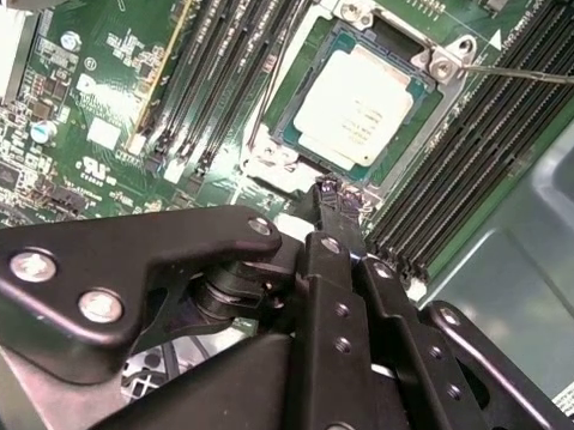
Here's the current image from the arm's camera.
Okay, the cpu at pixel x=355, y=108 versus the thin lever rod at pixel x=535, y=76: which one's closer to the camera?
It looks like the thin lever rod is nearer.

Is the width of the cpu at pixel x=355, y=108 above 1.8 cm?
yes

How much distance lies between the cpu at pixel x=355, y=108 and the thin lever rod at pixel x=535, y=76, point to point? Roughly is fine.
They're about 0.07 m apart.

